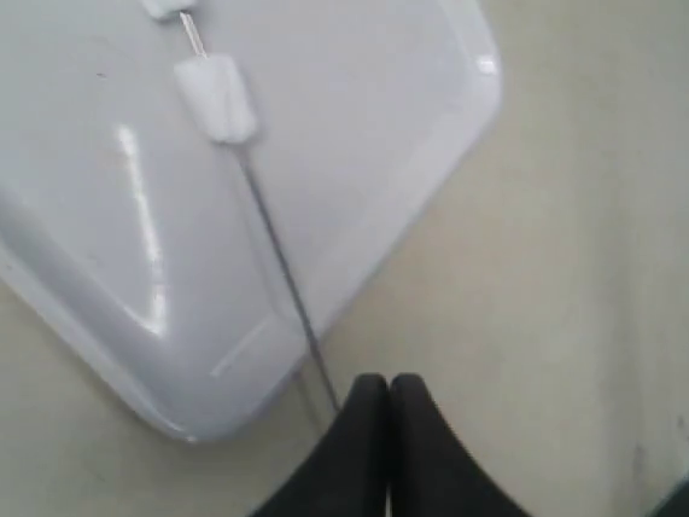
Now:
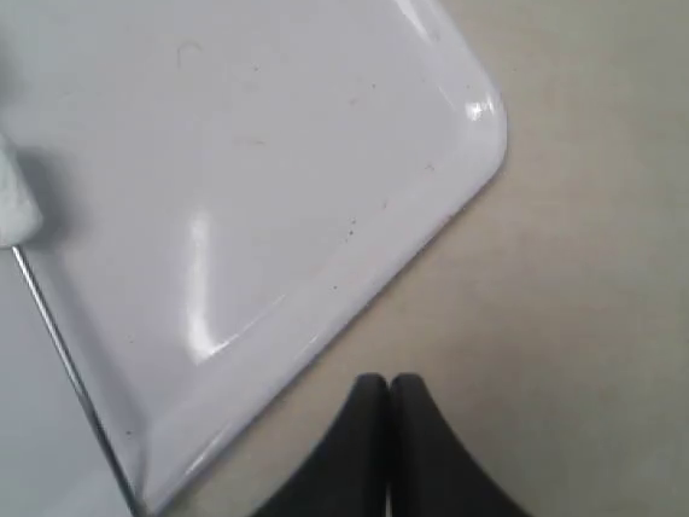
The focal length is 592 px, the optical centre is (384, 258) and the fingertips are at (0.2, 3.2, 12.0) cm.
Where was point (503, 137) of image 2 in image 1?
[501, 92]
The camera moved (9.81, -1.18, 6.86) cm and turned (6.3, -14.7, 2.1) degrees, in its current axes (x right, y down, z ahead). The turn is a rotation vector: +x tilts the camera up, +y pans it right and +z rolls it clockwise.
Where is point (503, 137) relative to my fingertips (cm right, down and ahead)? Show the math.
In image 1: (501, 92)
Lens distortion: small
Without the rotation = (501, 92) rotated by (-6.3, 14.7, -2.1) degrees = (660, 142)
Shift in x = 660 - 503 = 157 px
Pixels from centre = 660 - 384 = 276 px
Depth = (focal length · move right - pixels from centre · move ahead) / shift = (592 · 9.81 - 276 · 6.86) / 157 = (5807.52 - 1893.36) / 157 = 3914.16 / 157 = 24.9 cm
Right of the camera = (x - centre x) · depth / focal length = (503 - 384) · 24.9 / 592 = 5.0 cm
Down from the camera = (y - centre y) · depth / focal length = (137 - 258) · 24.9 / 592 = -5.1 cm
Offset = (right, down, depth) - fingertips = (5.0, -5.1, 24.9) - (0.2, 3.2, 12.0) = (4.8, -8.3, 12.9) cm
Between the fingers? no
